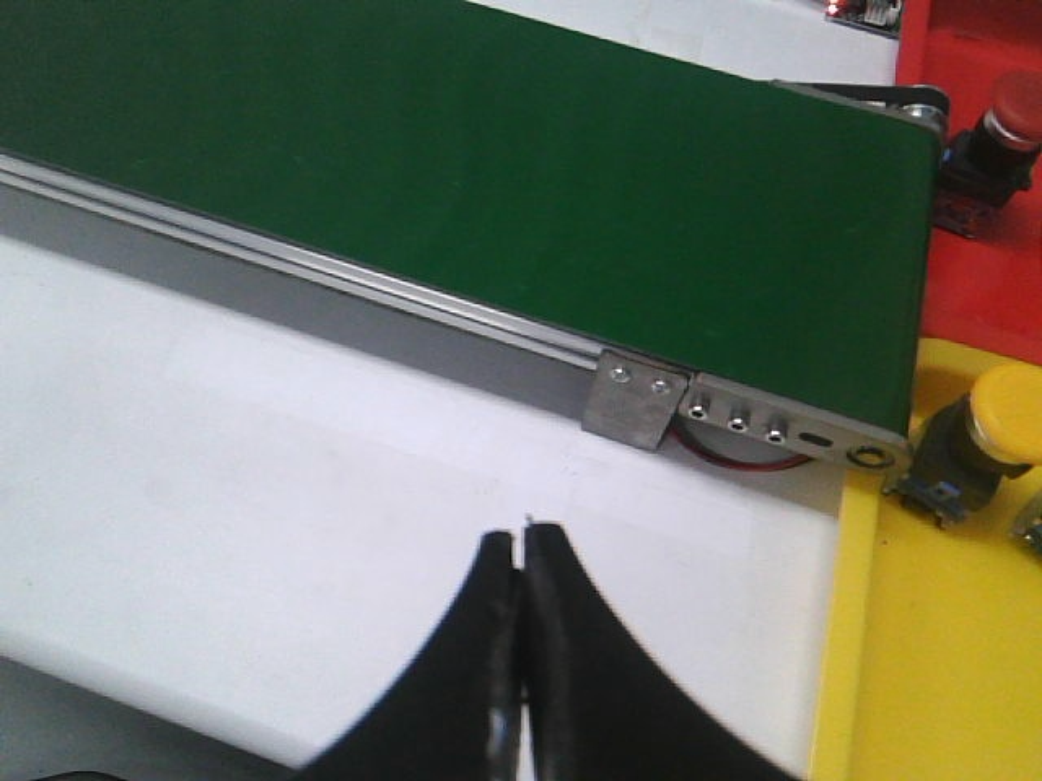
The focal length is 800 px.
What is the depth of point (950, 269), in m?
0.40
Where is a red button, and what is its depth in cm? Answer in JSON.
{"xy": [1018, 88], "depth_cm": 35.0}
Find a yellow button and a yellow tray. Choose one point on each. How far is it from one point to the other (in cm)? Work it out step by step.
Yellow button: at (1006, 391), depth ≈ 28.0 cm
Yellow tray: at (932, 671), depth ≈ 30.9 cm
Difference in the image plane ≈ 10.8 cm
Depth difference = 30.9 - 28.0 = 2.9 cm
Total distance = √(difference in the image plane² + depth difference²) = √(10.8² + 2.9²) = 11.2 cm
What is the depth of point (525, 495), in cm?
33.6
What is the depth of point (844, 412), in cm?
28.1
